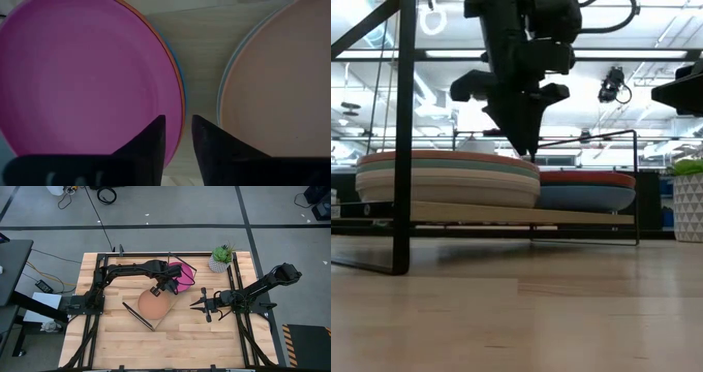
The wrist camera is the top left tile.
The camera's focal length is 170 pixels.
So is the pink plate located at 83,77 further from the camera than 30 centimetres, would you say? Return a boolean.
false
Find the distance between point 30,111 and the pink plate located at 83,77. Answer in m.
0.064
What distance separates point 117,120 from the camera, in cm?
17.1
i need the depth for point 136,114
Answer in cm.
16.6
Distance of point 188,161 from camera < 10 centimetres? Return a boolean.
false
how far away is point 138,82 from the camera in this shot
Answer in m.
0.158
